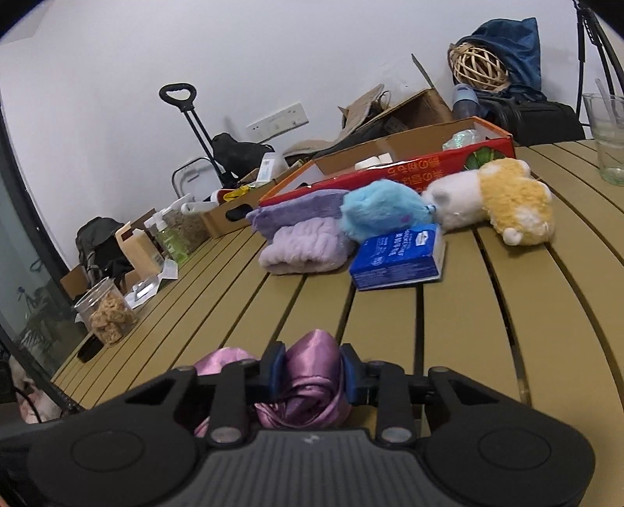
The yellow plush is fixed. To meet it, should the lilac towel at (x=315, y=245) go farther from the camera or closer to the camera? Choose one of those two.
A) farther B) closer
B)
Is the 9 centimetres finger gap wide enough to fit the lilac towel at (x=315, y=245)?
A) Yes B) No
A)
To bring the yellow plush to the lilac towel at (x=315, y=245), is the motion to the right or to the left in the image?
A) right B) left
B)
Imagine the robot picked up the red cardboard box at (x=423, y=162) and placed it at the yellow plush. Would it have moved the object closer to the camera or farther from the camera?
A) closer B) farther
A)
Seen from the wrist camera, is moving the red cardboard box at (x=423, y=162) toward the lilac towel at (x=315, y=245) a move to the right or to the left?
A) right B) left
B)
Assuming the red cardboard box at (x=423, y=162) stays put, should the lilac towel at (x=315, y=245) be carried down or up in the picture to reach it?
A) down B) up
B)
